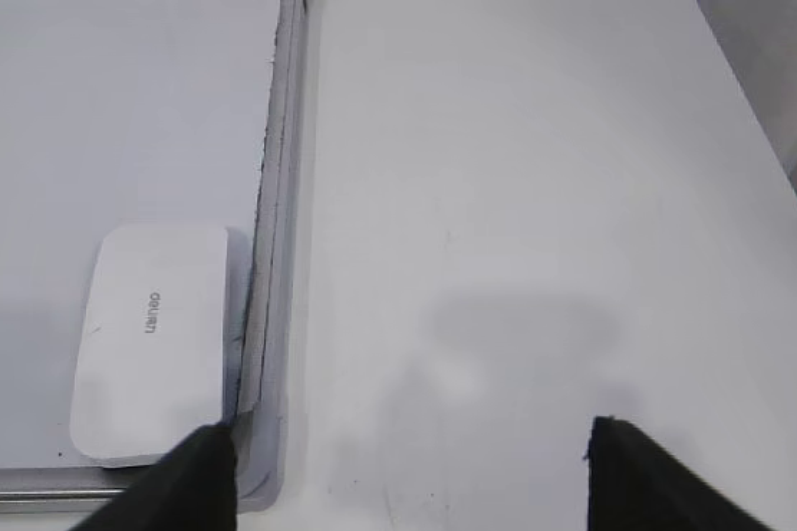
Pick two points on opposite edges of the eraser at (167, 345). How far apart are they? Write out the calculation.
True size ≈ 6.9 cm
Opposite edges: (81, 336), (238, 354)
Size in pixels = √((238 − 81)² + (354 − 336)²) = 158 px
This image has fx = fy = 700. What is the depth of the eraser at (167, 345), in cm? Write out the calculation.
Depth = focal length × true size / size in pixels = 700 × 6.9 / 158 = 30.6 cm
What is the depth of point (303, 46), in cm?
51.2
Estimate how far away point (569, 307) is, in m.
0.387
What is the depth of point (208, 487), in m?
0.104
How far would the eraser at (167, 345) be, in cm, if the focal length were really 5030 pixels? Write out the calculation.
Depth = focal length × true size / size in pixels = 5030 × 6.9 / 158 = 219.7 cm
